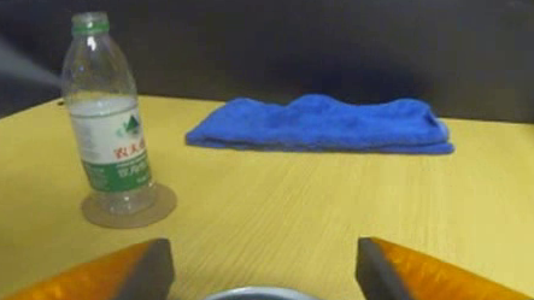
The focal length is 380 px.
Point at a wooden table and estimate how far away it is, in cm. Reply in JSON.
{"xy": [529, 231], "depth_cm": 28.0}
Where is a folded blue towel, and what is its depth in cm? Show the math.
Location: (322, 124)
Opposite edges: (200, 121), (446, 126)
Size in the image = sqrt((446 - 200)^2 + (126 - 121)^2) = 246 px
Physical size ≈ 33.4 cm
Depth = focal length * physical size / size in the image = 380 * 33.4 / 246 = 51.6 cm
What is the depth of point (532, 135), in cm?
48.7
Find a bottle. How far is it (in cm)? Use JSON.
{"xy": [107, 129], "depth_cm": 30.9}
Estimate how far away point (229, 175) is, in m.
0.425
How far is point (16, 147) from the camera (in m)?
0.503
